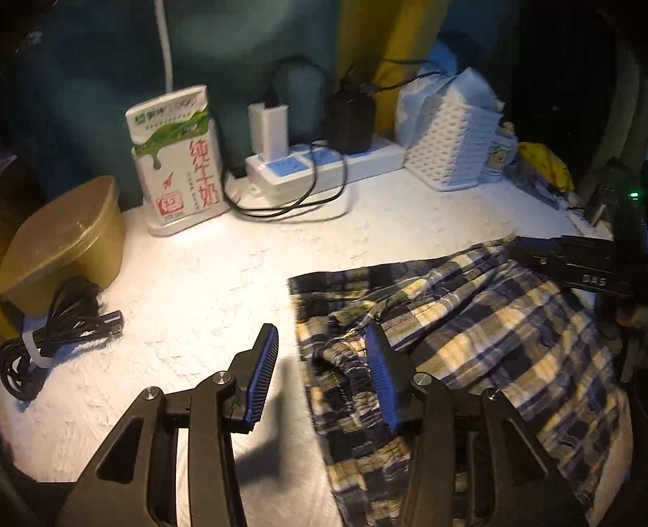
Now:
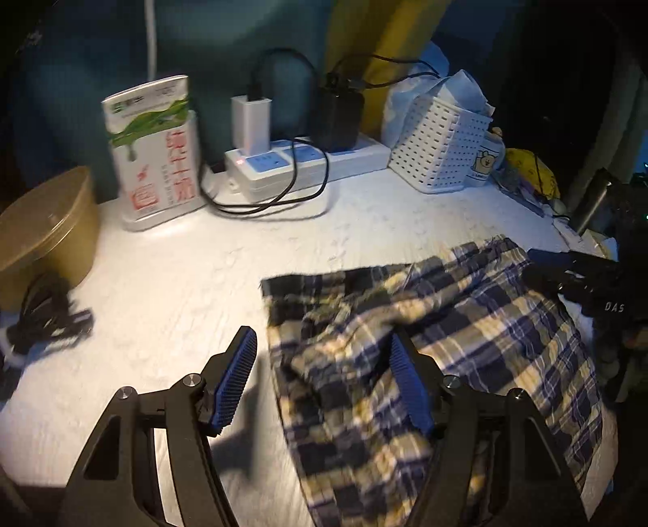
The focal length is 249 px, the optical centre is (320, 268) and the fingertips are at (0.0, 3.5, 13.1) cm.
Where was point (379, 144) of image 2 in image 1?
[394, 144]
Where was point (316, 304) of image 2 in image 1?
[341, 299]
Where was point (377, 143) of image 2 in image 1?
[392, 144]
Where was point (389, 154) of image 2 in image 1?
[404, 154]
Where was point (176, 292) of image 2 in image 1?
[205, 293]
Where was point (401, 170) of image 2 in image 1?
[416, 169]
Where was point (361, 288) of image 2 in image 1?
[383, 284]
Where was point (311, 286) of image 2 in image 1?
[336, 283]
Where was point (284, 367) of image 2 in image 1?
[315, 358]
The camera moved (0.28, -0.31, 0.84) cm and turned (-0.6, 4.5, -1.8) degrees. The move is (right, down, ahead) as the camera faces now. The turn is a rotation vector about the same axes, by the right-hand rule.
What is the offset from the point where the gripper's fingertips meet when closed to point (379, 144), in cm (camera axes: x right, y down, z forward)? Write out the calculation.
In image 1: (394, 144)
Lens distortion: too large to triangulate
Depth ≈ 28.0 cm
Right of the camera ≈ 7.4 cm
Down from the camera ≈ -15.7 cm
Offset = (right, down, depth) − fingertips = (7.4, -15.7, 28.0) − (0.0, 3.5, 13.1) = (7.4, -19.2, 14.9) cm
If I closed now, would that point be between the fingertips? no
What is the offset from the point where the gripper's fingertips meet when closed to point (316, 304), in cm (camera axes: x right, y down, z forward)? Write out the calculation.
In image 1: (341, 299)
Lens distortion: small
Corrected for the turn = (341, 299) rotated by (0.6, -4.5, 1.8) degrees = (320, 297)
Shift in y = 297 − 304 = -7 px, too small to triangulate
Depth ≈ 14.1 cm
Right of the camera = (x − centre x) × depth / focal length = (316 − 320) × 14.1 / 249 = -0.2 cm
Down from the camera = (y − centre y) × depth / focal length = (304 − 268) × 14.1 / 249 = 2.0 cm
Offset = (right, down, depth) − fingertips = (-0.2, 2.0, 14.1) − (0.0, 3.5, 13.1) = (-0.2, -1.5, 1.0) cm
If I closed now, would that point be between the fingertips? maybe
